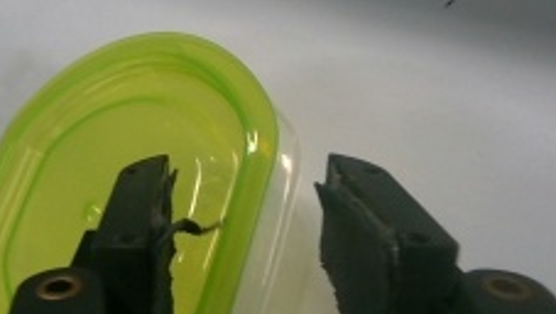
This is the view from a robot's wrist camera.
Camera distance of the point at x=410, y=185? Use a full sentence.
In camera coordinates, the point at x=410, y=185 has a depth of 16.4 centimetres.
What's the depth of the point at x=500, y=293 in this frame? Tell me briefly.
The point at x=500, y=293 sits 7.1 centimetres from the camera.
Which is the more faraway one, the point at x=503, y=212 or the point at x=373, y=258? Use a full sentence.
Looking at the point at x=503, y=212 and the point at x=373, y=258, the one further back is the point at x=503, y=212.
